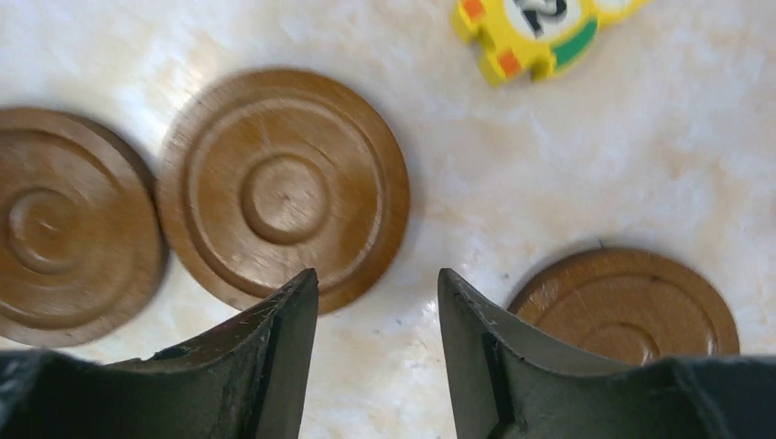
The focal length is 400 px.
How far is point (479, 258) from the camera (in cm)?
18.4
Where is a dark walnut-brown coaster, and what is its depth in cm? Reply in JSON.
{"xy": [618, 299], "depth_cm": 17.8}
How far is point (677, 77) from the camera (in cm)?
16.8
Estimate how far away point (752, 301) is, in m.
0.184
